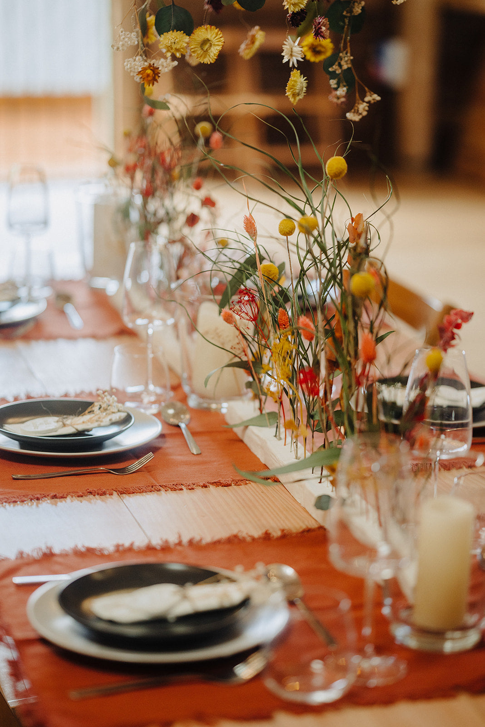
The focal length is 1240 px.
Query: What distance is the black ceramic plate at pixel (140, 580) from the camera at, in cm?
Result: about 132.1cm
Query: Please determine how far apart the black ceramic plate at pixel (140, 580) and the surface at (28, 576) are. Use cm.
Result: about 15.3cm
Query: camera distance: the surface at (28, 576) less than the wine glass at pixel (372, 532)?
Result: no
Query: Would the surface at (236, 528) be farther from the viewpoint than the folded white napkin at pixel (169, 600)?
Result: yes
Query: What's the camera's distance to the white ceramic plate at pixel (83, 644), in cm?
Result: about 123.0cm
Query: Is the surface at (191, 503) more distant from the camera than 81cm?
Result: yes
